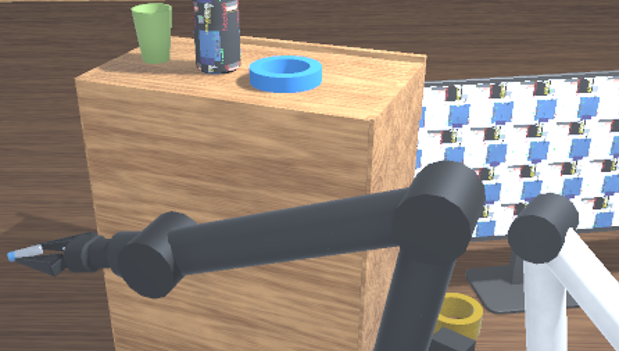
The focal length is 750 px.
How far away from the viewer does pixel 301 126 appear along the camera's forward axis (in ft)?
3.54

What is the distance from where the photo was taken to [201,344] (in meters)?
1.34

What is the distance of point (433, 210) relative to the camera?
78.6 centimetres

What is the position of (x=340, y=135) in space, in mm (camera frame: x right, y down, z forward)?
(43, -56, 1062)

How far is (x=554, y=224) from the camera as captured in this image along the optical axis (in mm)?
1043

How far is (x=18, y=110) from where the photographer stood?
2649 millimetres

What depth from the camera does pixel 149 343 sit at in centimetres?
138.7

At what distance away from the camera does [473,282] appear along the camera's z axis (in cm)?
166.1

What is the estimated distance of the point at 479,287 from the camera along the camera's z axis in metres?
1.64

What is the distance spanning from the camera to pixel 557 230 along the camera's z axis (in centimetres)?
104.1
